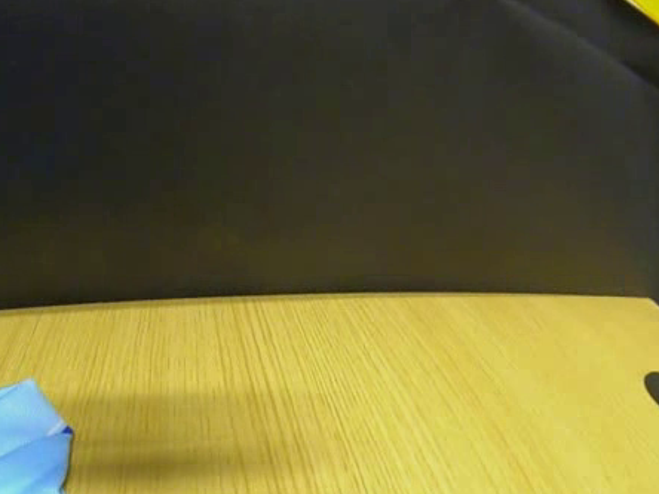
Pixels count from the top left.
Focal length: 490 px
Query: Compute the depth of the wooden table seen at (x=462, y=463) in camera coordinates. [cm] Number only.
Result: 18.2
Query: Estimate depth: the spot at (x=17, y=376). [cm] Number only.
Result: 18.8
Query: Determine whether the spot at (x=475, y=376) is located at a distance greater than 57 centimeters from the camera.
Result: no
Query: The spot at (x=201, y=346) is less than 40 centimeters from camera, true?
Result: yes
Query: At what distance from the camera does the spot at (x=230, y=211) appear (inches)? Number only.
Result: 9.5
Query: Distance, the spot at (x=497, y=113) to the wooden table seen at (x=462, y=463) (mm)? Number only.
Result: 200
